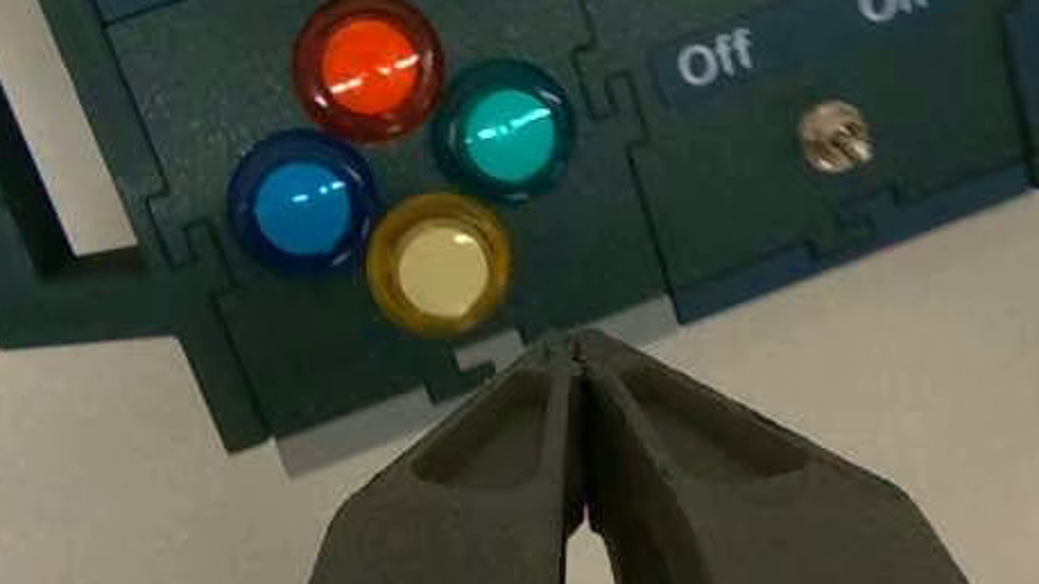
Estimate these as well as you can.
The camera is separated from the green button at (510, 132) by 214 millimetres.
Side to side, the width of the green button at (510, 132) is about 21 millimetres.
